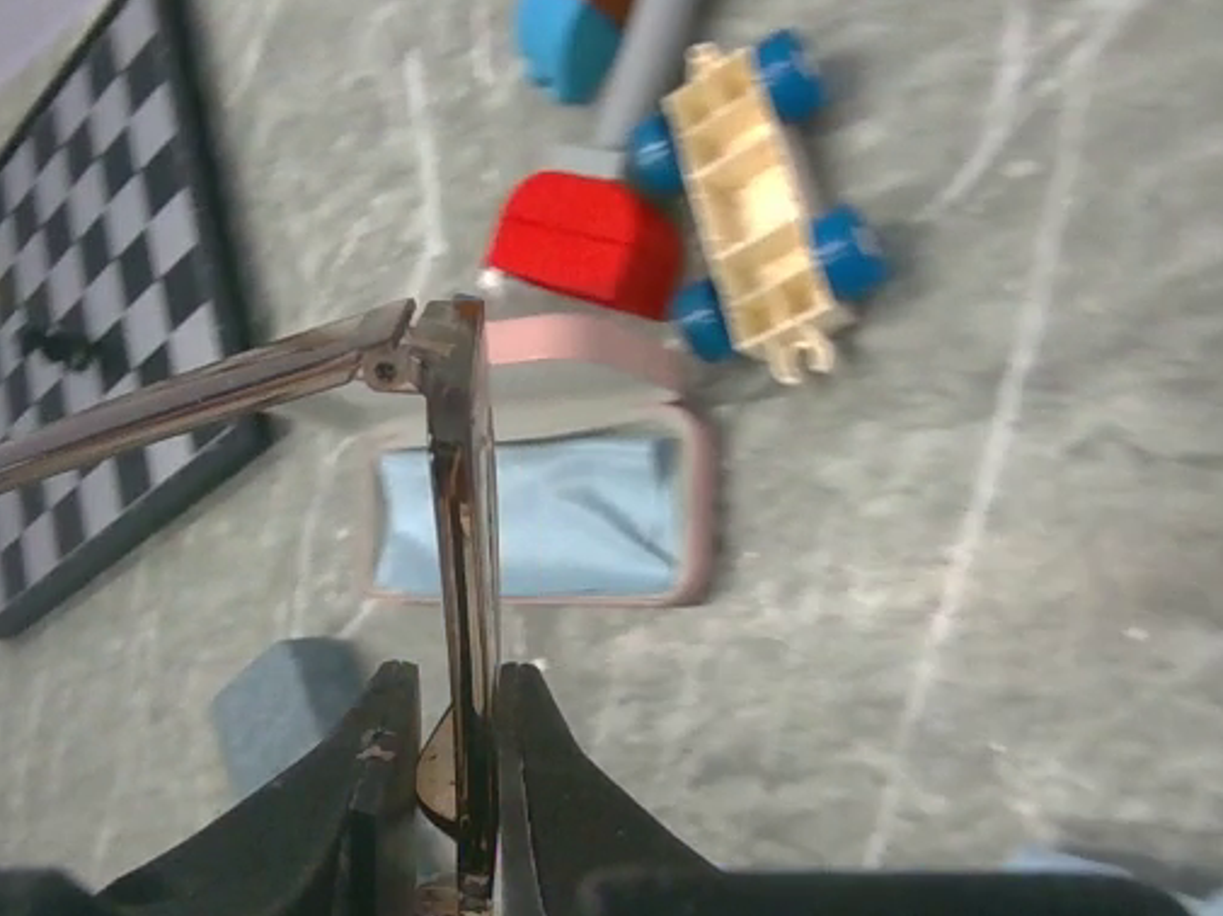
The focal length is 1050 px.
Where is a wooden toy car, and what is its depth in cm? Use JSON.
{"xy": [797, 262], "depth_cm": 32.4}
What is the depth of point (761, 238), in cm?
33.1
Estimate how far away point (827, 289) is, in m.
0.315
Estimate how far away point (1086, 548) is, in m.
0.287
